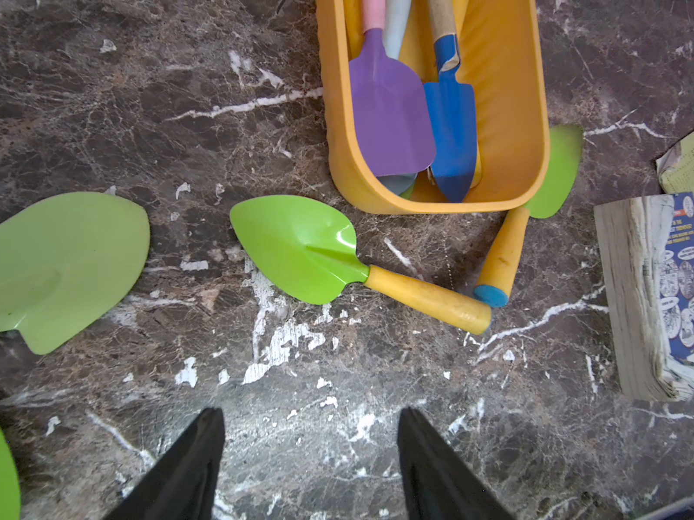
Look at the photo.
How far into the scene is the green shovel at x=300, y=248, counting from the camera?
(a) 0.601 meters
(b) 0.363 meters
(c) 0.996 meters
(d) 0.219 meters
d
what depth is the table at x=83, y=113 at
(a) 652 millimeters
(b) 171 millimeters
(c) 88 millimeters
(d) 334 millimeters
b
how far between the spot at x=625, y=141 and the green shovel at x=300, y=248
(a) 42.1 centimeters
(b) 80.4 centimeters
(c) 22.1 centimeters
a
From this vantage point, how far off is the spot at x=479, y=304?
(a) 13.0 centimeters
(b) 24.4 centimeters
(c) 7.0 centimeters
b
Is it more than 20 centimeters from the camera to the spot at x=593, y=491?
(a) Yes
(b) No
a
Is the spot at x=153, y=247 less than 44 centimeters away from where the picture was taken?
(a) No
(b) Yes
b
